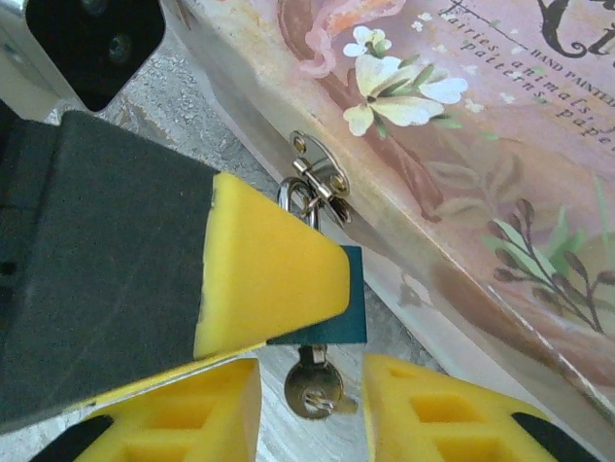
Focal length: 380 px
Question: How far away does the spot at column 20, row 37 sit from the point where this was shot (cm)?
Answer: ~9.1 centimeters

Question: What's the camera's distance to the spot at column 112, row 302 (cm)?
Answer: ~6.5 centimeters

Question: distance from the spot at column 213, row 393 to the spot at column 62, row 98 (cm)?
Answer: ~10.0 centimeters

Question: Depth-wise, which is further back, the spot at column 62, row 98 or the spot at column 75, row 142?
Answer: the spot at column 62, row 98

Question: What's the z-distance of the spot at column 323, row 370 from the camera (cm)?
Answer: ~9.1 centimeters

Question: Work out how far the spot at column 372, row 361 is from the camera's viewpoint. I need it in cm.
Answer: ~8.5 centimeters

